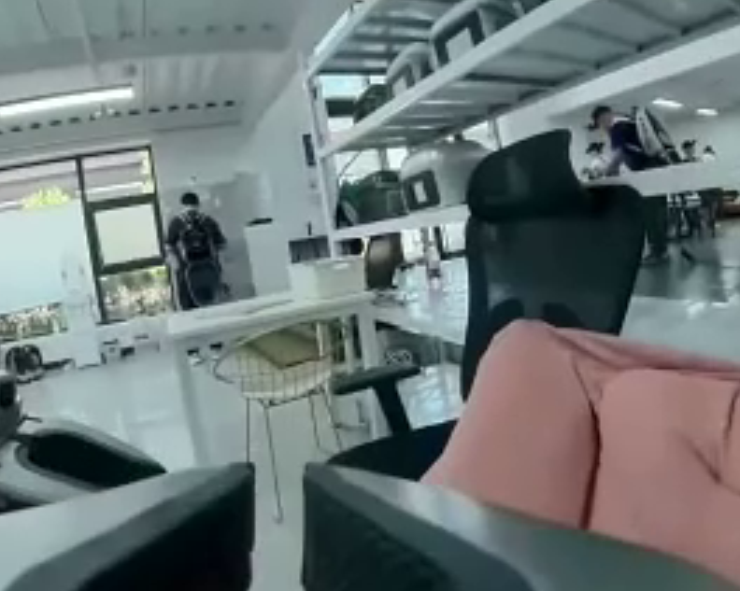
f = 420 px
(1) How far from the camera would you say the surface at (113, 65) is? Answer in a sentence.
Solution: The surface at (113, 65) appears at a camera distance of 268.8 centimeters.
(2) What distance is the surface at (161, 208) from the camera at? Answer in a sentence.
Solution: The surface at (161, 208) is at a depth of 446.8 centimeters.
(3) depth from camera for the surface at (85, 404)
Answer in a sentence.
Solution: From the viewpoint of this photo, the surface at (85, 404) is 293.5 centimeters away.
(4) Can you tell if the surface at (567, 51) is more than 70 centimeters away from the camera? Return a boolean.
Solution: true
